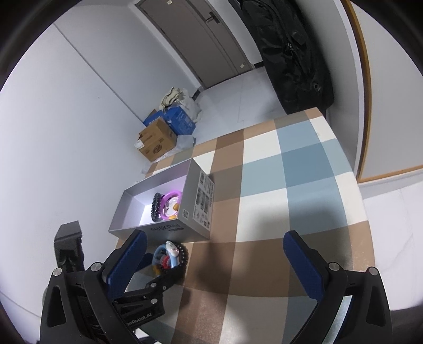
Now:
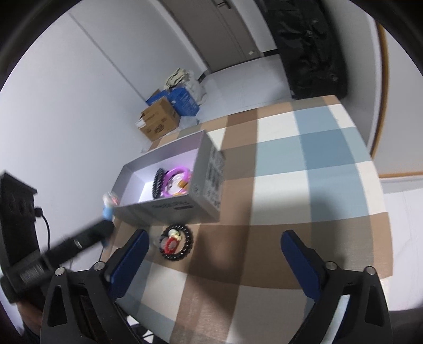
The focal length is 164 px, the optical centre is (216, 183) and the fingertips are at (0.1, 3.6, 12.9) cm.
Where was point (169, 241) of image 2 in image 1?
[166, 257]
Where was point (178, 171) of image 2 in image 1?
[173, 194]
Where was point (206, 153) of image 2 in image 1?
[194, 179]
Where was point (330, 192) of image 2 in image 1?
[309, 207]
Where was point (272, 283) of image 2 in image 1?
[257, 291]
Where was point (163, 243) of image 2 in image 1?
[161, 260]
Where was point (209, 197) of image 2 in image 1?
[199, 219]
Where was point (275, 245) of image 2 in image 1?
[260, 257]
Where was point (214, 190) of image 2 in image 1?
[203, 212]
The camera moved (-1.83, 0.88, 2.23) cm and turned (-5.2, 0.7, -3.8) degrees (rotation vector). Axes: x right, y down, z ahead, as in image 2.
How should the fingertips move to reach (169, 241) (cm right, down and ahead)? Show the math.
In image 1: (166, 257)
Lens distortion: too large to triangulate
Depth ≈ 17.7 cm
Right of the camera ≈ -5.5 cm
Down from the camera ≈ 6.6 cm
From the fingertips = (right, down, depth) - fingertips = (-5.5, 6.6, 17.7) - (0.1, 3.6, 12.9) = (-5.6, 3.0, 4.8) cm
If I closed now, would that point be between the fingertips? no
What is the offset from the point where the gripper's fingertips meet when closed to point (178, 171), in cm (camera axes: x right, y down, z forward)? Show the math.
In image 1: (173, 194)
Lens distortion: small
Without the rotation = (173, 194) rotated by (5.2, -0.7, 3.8) degrees = (171, 176)
Parallax in x = 171 - 178 = -7 px, too small to triangulate
Depth ≈ 26.0 cm
Right of the camera ≈ -6.1 cm
Down from the camera ≈ -2.1 cm
From the fingertips = (right, down, depth) - fingertips = (-6.1, -2.1, 26.0) - (0.1, 3.6, 12.9) = (-6.2, -5.7, 13.1) cm
If I closed now, would that point be between the fingertips? no
